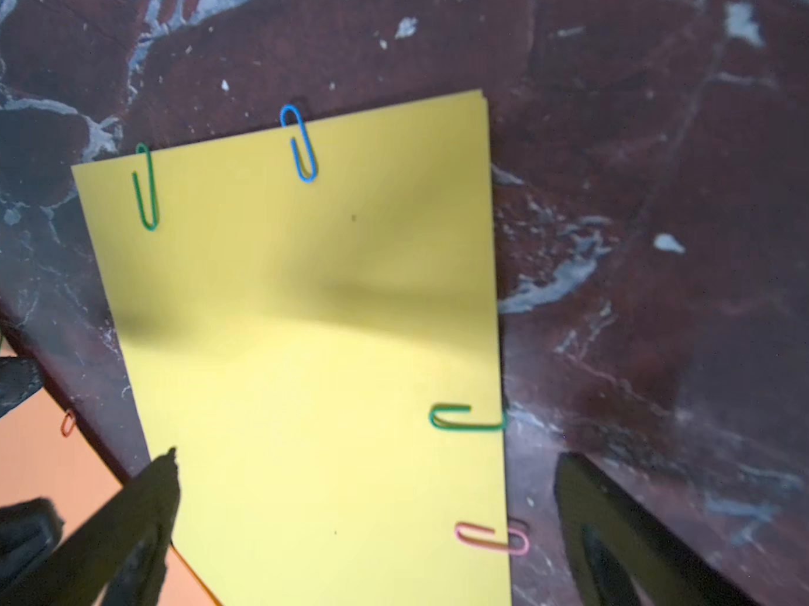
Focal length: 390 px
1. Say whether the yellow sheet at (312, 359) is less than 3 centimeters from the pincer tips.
no
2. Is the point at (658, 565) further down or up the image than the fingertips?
down
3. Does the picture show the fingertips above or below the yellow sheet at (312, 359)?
below
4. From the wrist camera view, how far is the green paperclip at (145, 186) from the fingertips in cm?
roughly 11.5 centimeters
